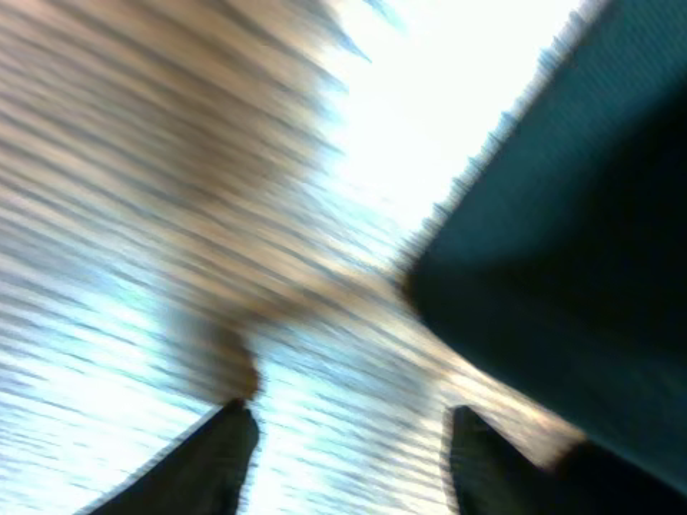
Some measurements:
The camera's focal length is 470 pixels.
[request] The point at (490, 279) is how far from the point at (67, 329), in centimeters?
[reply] 8.7 cm.
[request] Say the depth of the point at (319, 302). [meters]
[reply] 0.097 m.
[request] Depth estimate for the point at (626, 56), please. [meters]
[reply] 0.089 m.
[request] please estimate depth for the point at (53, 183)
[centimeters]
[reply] 8.2 cm.
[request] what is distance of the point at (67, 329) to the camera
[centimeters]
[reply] 9.1 cm.
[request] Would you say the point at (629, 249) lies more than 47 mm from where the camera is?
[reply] Yes.
